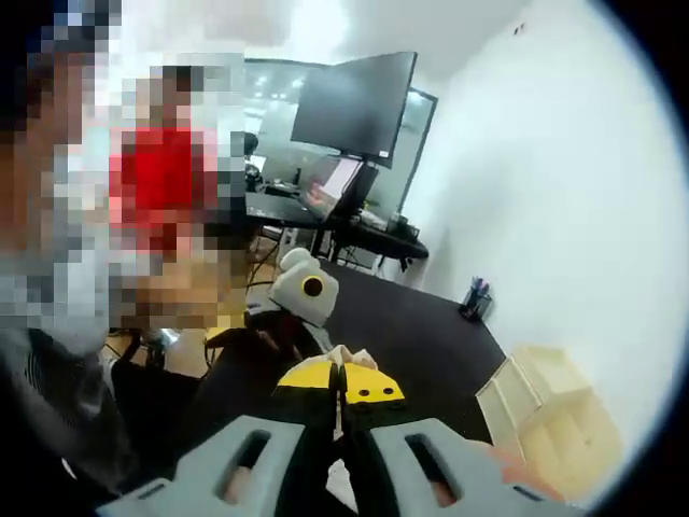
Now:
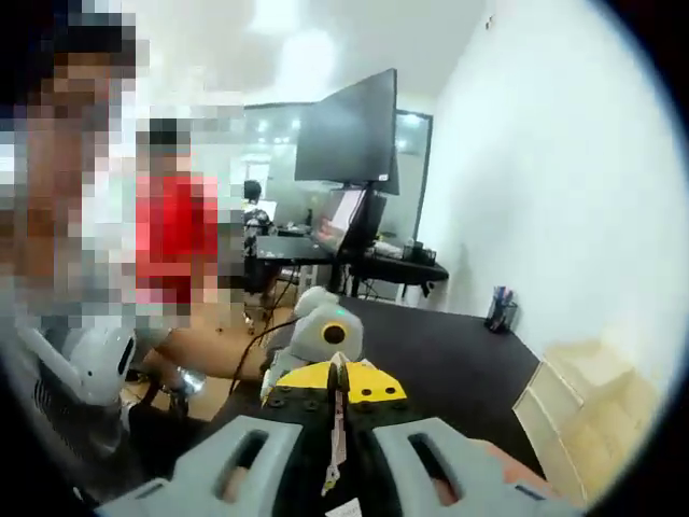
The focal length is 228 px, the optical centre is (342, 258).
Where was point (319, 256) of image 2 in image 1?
[307, 220]
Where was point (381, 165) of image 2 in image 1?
[384, 142]
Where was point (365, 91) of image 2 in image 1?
[380, 68]
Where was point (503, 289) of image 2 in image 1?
[480, 280]
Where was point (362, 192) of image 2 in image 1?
[359, 163]
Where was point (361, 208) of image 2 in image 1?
[355, 179]
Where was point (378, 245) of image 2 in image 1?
[364, 213]
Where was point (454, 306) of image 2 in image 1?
[430, 284]
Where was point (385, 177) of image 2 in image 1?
[386, 154]
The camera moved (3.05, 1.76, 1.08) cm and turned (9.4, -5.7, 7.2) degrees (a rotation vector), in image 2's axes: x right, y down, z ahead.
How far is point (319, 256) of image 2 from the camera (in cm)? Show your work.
Same point in image 1: (307, 220)
Lens distortion: small
With the camera's turn undone = (307, 220) rotated by (-9.4, 5.7, -7.2) degrees = (328, 261)
Parallax in x = 328 − 319 = 9 px, too small to triangulate
Depth ≈ 74.0 cm
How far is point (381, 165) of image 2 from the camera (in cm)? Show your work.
Same point in image 1: (384, 142)
Lens distortion: too large to triangulate
Depth ≈ 59.5 cm
